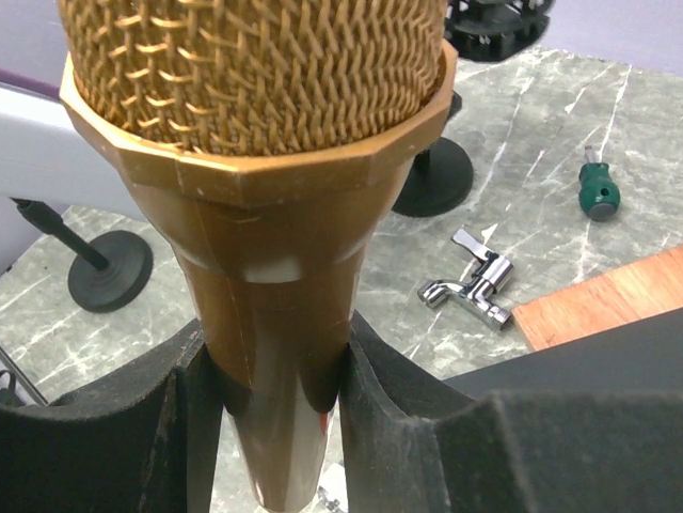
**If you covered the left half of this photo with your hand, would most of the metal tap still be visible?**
Yes.

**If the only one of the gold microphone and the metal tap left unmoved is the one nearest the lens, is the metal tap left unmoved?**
No.

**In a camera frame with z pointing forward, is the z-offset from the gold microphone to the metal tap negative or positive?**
Positive.

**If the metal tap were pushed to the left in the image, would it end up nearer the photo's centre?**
Yes.

